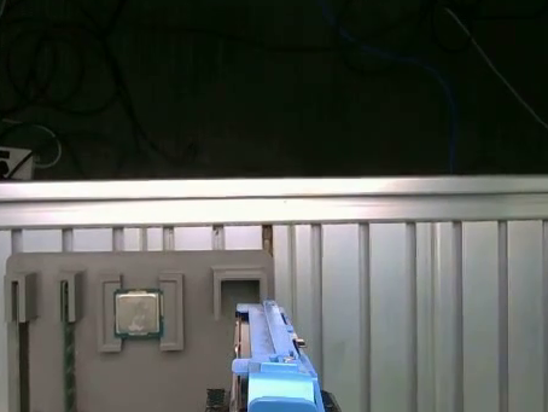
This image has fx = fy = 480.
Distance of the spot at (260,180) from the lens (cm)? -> 38.6 centimeters
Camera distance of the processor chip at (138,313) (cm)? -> 35.2 centimeters
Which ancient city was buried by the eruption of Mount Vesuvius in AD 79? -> The Roman city of Pompeii was buried by the eruption.
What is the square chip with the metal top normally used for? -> Running a computer's calculations
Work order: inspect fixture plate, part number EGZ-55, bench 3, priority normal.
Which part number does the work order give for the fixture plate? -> EGZ-55
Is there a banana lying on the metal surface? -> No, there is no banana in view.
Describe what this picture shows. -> A blue gripper reaches over a ribbed metal surface where a grey fixture holds a square processor chip, with a dark area and loose cables behind.
